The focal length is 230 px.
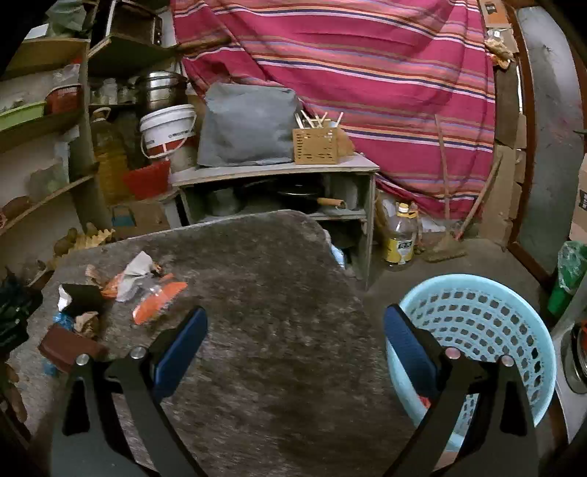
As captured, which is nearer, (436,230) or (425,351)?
(425,351)

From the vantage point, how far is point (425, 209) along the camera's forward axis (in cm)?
119.9

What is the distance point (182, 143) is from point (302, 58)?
0.712 m

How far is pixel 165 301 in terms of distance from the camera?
0.246 m

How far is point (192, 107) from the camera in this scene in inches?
35.19

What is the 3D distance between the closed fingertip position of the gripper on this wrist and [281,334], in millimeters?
121

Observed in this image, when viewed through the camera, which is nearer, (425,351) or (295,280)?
(425,351)

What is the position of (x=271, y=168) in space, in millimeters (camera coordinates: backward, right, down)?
(-776, -83, -260)

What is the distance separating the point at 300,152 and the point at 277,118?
164 millimetres

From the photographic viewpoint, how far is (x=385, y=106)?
938mm

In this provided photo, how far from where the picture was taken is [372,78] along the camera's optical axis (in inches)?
34.31

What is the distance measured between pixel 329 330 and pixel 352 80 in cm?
113.0

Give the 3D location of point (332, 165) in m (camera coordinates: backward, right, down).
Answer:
(-0.750, 0.131, -0.264)

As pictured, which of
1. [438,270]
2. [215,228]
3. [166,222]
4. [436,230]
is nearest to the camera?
[215,228]

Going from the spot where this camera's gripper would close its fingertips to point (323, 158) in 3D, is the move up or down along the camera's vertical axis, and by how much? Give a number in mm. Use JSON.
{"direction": "up", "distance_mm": 328}

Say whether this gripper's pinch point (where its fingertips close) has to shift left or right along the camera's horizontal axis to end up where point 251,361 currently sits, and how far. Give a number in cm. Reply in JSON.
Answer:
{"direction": "left", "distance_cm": 4.5}

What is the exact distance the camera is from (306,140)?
2.428 ft

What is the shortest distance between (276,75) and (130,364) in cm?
120.2

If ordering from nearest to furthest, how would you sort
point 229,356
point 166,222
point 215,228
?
point 229,356, point 215,228, point 166,222

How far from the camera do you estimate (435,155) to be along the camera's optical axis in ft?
3.399

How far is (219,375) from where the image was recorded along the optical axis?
0.613 feet

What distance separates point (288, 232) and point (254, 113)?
0.580 m

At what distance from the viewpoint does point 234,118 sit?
762 millimetres

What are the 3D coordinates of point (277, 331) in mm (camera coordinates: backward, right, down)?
(-235, -19, 99)

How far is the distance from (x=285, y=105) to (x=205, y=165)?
481mm

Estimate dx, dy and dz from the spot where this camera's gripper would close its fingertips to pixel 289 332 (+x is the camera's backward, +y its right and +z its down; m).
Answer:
(-0.102, -0.007, 0.063)
